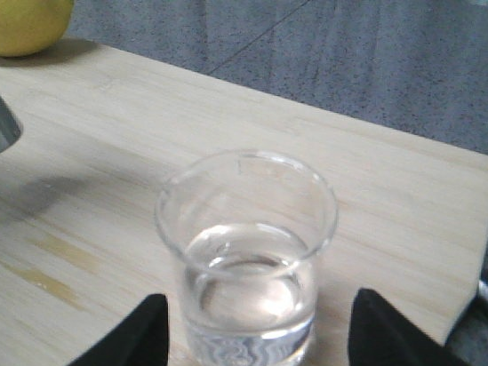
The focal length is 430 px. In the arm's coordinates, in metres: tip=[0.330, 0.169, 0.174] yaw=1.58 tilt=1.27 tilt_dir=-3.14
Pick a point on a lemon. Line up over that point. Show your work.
Lemon: at (26, 27)
Spot straight below the gripper: (267, 362)
Offset right in the image: about -0.154 m
Offset up in the image: about 0.229 m
Image right, in the arm's axes = (cos(yaw), sin(yaw)) = (cos(1.58), sin(1.58)) = (-0.009, 1.000)
Image up, in the arm's axes = (-sin(yaw), cos(yaw)) = (-1.000, -0.009)
Move = offset right * image right + offset up * image up = -0.154 * (-0.009, 1.000) + 0.229 * (-1.000, -0.009) = (-0.228, -0.156) m
Target = tip + move = (0.330, 0.169) + (-0.228, -0.156) = (0.102, 0.013) m
Length of the move = sqrt((-0.228)^2 + (-0.156)^2) = 0.276 m
Lined up before moving (within 0.02 m)? 0.276 >= 0.02, so no
